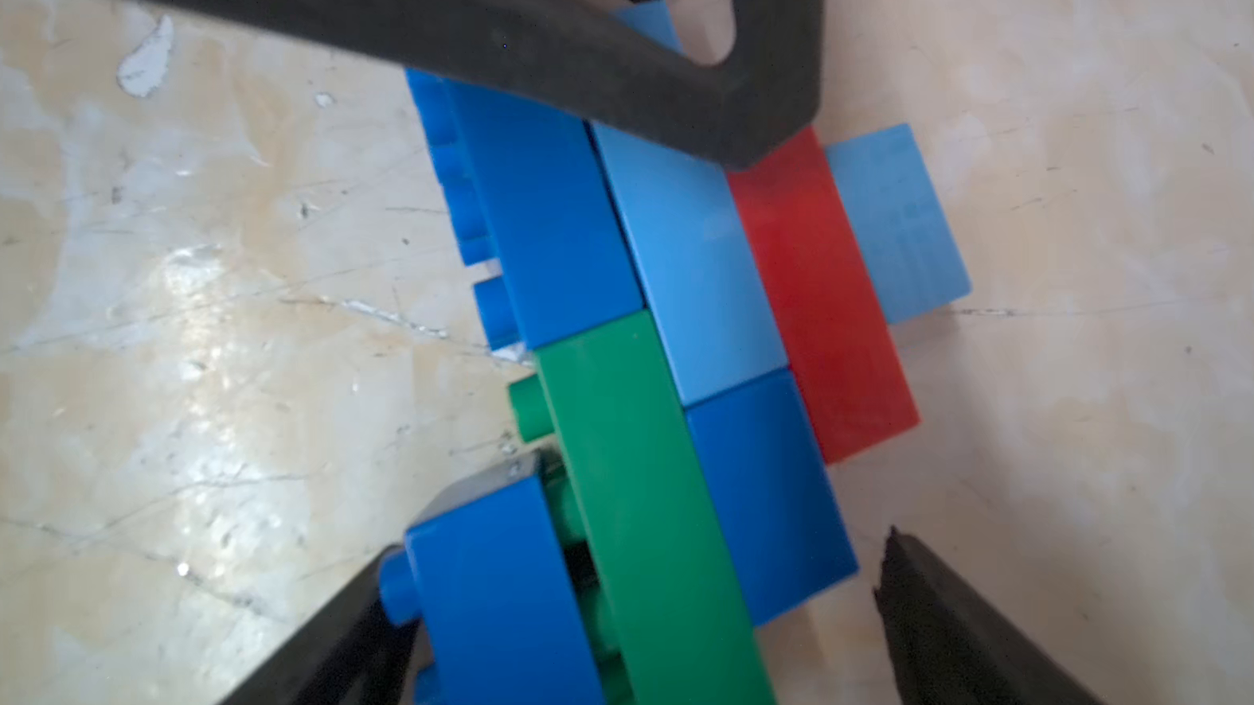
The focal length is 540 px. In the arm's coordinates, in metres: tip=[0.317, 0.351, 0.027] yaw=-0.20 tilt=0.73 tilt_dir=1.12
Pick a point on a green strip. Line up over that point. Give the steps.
Green strip: at (706, 703)
Spot straight below the gripper: (648, 585)
Offset right in the picture ~ 0.004 m
Offset up in the picture ~ -0.010 m
Picture right, in the arm's axes = (cos(yaw), sin(yaw)) = (cos(-0.20), sin(-0.20)) = (0.980, -0.199)
Picture up, in the arm's axes = (-sin(yaw), cos(yaw)) = (0.199, 0.980)
Move = offset right * picture right + offset up * picture up = 0.004 * (0.980, -0.199) + (-0.010) * (0.199, 0.980) = (0.002, -0.011) m
Target = tip + move = (0.317, 0.351) + (0.002, -0.011) = (0.319, 0.340) m
Distance to move = sqrt(0.002**2 + (-0.011)**2) = 0.011 m
Lined up before the move (within 0.02 m)? 0.011 < 0.02, so yes
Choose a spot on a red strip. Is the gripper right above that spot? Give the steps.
Red strip: at (818, 282)
Spot straight below the gripper: (648, 585)
Offset right in the picture ~ 0.024 m
Offset up in the picture ~ 0.048 m
Picture right, in the arm's axes = (cos(yaw), sin(yaw)) = (cos(-0.20), sin(-0.20)) = (0.980, -0.199)
Picture up, in the arm's axes = (-sin(yaw), cos(yaw)) = (0.199, 0.980)
Move = offset right * picture right + offset up * picture up = 0.024 * (0.980, -0.199) + 0.048 * (0.199, 0.980) = (0.033, 0.042) m
Target = tip + move = (0.317, 0.351) + (0.033, 0.042) = (0.350, 0.393) m
Distance to move = sqrt(0.033**2 + 0.042**2) = 0.053 m
Lined up (within 0.02 m)? 0.053 >= 0.02, so no
